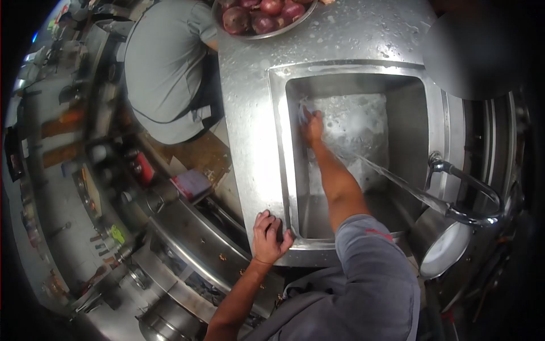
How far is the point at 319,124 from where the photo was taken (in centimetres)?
56.9

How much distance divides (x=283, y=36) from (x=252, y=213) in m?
0.447

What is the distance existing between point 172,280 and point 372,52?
1576 mm

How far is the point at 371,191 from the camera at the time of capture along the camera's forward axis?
2.049 feet

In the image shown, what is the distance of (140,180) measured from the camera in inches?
56.90

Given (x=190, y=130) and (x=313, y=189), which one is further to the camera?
(x=313, y=189)

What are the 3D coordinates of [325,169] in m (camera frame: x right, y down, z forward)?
(0.152, -0.001, 0.452)

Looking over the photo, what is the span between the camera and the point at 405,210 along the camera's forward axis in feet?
1.335

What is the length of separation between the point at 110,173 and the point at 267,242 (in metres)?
1.950

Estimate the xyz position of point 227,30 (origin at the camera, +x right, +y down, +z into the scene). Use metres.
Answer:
(-0.083, -0.278, 0.260)

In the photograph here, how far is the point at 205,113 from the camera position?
598 mm

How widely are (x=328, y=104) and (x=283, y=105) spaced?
327 mm

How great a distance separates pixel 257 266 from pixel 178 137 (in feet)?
1.673

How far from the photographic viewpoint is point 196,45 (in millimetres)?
472

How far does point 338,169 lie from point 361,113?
0.331 meters

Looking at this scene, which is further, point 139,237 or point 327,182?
point 139,237

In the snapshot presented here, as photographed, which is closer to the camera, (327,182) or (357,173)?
(327,182)

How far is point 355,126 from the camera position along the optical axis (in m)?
0.603

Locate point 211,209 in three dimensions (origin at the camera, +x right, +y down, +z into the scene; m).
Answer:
(-0.439, 0.298, 1.253)

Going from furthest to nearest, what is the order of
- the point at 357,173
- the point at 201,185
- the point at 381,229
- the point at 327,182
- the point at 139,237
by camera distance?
the point at 201,185 → the point at 139,237 → the point at 357,173 → the point at 327,182 → the point at 381,229

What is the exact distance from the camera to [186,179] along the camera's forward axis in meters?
1.335

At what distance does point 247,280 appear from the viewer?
1.282 ft

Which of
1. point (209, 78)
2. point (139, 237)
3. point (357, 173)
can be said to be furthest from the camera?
point (139, 237)
